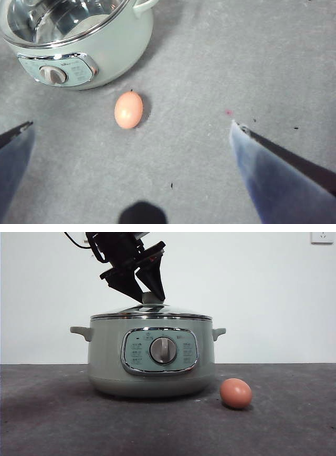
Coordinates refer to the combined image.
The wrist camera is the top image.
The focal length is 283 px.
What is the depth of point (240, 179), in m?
0.36
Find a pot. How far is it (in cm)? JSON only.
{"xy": [116, 50], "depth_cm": 41.5}
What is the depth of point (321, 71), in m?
0.41
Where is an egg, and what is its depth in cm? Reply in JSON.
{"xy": [128, 109], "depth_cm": 41.3}
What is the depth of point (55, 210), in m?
0.40
